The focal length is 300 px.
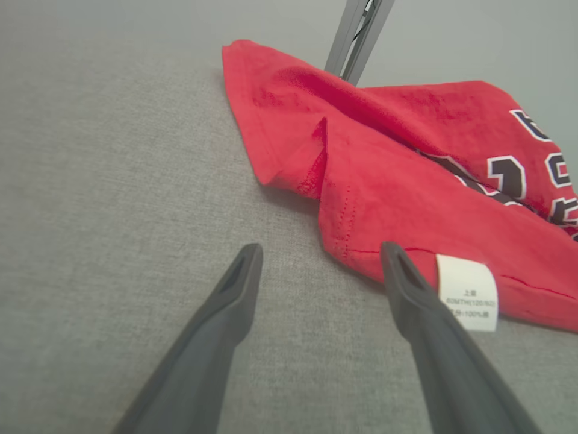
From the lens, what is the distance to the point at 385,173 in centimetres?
14.4

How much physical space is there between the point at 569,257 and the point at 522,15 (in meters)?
0.511

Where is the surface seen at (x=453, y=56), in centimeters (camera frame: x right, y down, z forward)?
(29.5, -29.1, 50.0)

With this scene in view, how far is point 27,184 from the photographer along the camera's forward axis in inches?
5.22

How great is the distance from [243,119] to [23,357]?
0.159 meters

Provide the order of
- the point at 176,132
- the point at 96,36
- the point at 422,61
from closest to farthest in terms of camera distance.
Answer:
1. the point at 176,132
2. the point at 96,36
3. the point at 422,61

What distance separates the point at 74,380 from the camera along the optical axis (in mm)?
95

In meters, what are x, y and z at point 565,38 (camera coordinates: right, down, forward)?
(0.483, -0.316, 0.449)

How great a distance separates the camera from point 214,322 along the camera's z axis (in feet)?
0.239

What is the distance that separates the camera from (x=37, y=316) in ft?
0.338

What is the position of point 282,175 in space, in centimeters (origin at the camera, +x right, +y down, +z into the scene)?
(-0.3, -2.0, 14.4)

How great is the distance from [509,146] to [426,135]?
55 millimetres

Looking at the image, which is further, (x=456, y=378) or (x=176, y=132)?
(x=176, y=132)

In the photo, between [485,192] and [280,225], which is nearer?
[280,225]

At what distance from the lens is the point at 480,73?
51.4 cm

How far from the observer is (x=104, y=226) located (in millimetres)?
129

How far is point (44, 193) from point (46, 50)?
0.139 metres

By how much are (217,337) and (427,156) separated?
0.187 metres

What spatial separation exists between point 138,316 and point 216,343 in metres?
0.055

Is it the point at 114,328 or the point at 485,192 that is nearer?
the point at 114,328

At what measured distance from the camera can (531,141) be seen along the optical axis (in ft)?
0.592

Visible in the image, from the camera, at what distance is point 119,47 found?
0.237m

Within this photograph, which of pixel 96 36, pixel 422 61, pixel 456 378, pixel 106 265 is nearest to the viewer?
pixel 456 378
